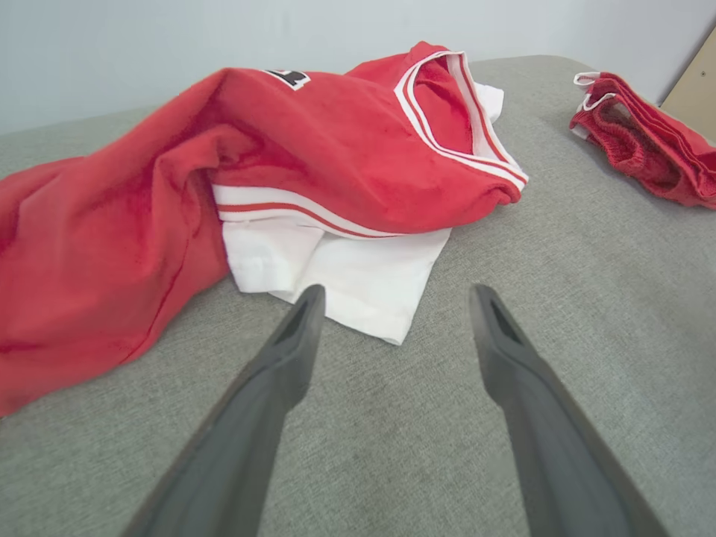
Query: What is the distance between the camera and point (318, 85) (meters)? Just the number.
Result: 0.184
Query: Work out how far point (300, 188) is from point (258, 142). I need it in meters. Just the number.
Result: 0.029
Query: How far off is point (429, 168) from whoever took this picture (meters)? Just the number.
Result: 0.209
Query: farther from camera: point (258, 142) or point (443, 257)?
Result: point (443, 257)
Query: If you stretched a string from point (318, 85) straight to point (443, 257), how long would it be (meters)? Just the number.
Result: 0.116
